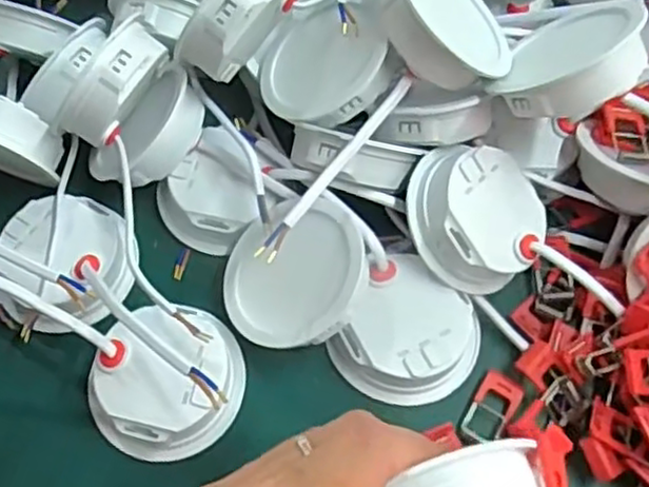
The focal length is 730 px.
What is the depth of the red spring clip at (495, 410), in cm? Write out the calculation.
Opposite edges: (509, 377), (473, 442)
Real size ~ 3.4 cm
Apparent size = sqrt((509 - 473)**2 + (442 - 377)**2) = 74 px
Distance from the camera = focal length * real size / apparent size = 730 * 3.4 / 74 = 33.5 cm
